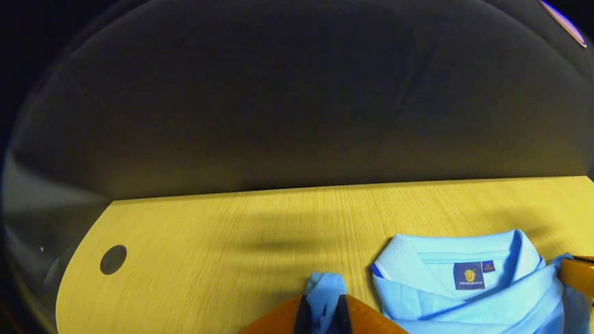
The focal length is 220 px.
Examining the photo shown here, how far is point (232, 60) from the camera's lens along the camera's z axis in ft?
0.470

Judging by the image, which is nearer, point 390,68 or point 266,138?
point 390,68

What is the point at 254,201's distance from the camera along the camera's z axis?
23.5 centimetres

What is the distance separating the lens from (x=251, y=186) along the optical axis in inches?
9.71

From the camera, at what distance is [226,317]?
0.118 meters

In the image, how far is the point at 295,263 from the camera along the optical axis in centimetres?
15.7

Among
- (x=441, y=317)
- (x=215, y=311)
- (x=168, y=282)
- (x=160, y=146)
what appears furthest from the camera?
(x=160, y=146)

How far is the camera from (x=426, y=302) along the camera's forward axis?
0.101 meters

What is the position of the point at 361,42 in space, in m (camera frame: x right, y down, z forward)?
(0.041, -0.103, 0.128)

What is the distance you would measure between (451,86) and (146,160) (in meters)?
0.320

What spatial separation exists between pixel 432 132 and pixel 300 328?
20.4 cm

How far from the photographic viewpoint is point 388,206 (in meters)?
0.197

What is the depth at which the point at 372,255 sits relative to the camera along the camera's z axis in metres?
0.151

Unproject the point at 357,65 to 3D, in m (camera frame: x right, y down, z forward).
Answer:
(0.041, -0.087, 0.143)

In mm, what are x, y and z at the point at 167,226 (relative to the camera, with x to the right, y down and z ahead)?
(-155, 71, 218)

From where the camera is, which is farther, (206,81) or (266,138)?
(266,138)

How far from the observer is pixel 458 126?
0.166m

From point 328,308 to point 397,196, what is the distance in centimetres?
14.8

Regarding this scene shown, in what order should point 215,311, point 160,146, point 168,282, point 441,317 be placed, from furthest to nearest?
point 160,146 > point 168,282 > point 215,311 > point 441,317

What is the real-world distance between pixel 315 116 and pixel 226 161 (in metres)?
0.104

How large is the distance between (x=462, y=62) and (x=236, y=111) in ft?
0.633

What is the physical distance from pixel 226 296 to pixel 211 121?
16.5 centimetres

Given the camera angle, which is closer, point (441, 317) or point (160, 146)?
point (441, 317)
